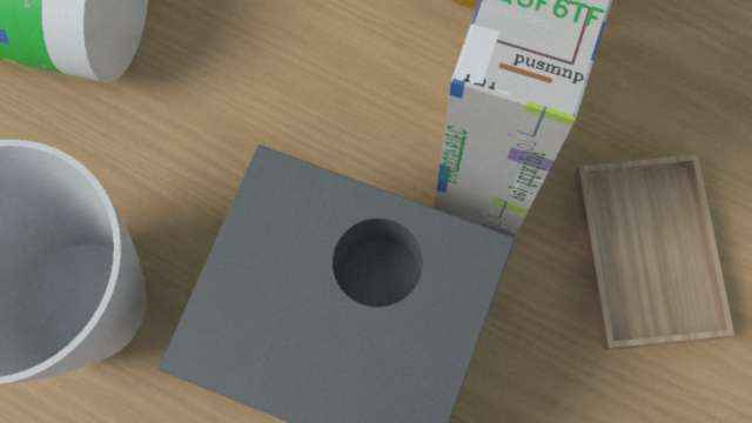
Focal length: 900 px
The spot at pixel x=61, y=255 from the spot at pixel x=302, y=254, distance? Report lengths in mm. 118
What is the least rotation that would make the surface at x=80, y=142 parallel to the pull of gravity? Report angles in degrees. 90
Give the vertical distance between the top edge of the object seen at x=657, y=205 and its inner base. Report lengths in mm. 8
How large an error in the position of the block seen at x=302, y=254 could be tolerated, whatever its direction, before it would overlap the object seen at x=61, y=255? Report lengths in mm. 19
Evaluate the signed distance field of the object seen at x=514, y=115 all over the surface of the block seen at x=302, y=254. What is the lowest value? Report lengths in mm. 14
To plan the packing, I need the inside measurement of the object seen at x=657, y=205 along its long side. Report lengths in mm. 63
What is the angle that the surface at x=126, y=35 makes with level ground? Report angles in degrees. 90
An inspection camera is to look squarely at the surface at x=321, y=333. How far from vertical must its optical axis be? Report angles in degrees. 0
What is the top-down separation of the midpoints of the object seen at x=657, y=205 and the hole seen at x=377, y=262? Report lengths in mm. 100
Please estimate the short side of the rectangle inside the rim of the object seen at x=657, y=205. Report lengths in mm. 40
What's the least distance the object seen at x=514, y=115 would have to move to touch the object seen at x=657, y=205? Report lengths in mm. 15
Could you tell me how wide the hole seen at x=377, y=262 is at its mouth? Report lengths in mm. 27
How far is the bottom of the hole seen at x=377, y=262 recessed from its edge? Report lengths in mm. 26
